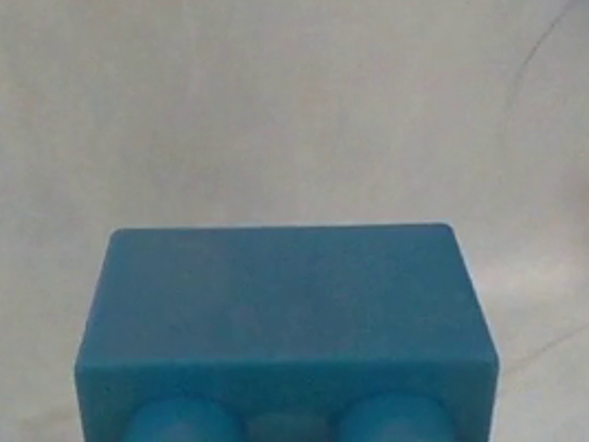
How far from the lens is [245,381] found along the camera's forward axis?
0.07 metres

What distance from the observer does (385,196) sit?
154mm

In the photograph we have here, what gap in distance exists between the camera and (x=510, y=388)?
0.17 m

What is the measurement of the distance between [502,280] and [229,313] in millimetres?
104

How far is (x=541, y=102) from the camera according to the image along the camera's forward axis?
0.15 meters

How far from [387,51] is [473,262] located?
44 mm

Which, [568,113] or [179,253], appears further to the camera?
[568,113]

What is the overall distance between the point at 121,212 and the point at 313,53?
42mm

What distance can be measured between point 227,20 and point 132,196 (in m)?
0.03

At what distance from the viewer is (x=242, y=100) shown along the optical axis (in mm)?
144

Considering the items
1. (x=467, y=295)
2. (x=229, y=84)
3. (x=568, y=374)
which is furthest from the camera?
(x=568, y=374)

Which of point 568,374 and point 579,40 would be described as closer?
point 579,40

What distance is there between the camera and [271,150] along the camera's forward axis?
0.485 ft

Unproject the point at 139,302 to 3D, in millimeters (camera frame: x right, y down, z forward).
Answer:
(-13, 7, 73)

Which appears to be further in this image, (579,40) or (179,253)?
(579,40)

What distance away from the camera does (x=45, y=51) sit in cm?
13.6

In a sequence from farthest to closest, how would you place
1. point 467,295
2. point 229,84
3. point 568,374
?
1. point 568,374
2. point 229,84
3. point 467,295

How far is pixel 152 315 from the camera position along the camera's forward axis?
71 mm

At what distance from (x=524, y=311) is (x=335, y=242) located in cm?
9.7

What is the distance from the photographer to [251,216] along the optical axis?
0.15 metres

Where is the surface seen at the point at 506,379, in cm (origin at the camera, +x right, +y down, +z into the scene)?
(4.2, 3.1, 17.4)

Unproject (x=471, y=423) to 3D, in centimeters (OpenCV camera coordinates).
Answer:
(1.4, 1.6, 7.0)

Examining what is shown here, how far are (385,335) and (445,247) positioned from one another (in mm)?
15
